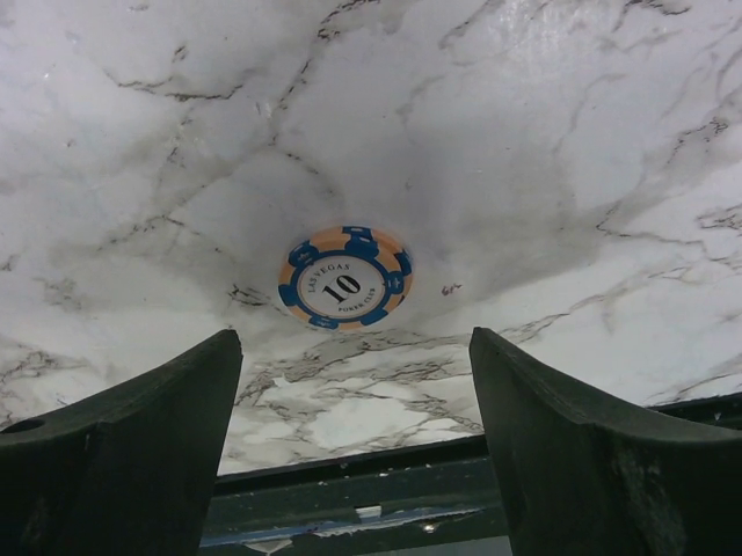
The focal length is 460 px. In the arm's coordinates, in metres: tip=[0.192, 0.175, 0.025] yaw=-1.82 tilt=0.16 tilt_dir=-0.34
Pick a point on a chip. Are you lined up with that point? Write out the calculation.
Chip: pixel (346, 277)
Spot straight below the gripper: (355, 315)
Error right in the image: about -0.002 m
Error up in the image: about 0.016 m
Image right, in the arm's axes = (cos(yaw), sin(yaw)) = (cos(-1.82), sin(-1.82)) = (-0.247, -0.969)
Image up, in the arm's axes = (-sin(yaw), cos(yaw)) = (0.969, -0.247)
Move = error right * image right + error up * image up = -0.002 * (-0.247, -0.969) + 0.016 * (0.969, -0.247) = (0.016, -0.002) m
Target = tip + move = (0.192, 0.175) + (0.016, -0.002) = (0.208, 0.173) m
Length of the move = sqrt(0.016^2 + (-0.002)^2) = 0.016 m
Lined up (within 0.02 m)? 0.016 < 0.02, so yes
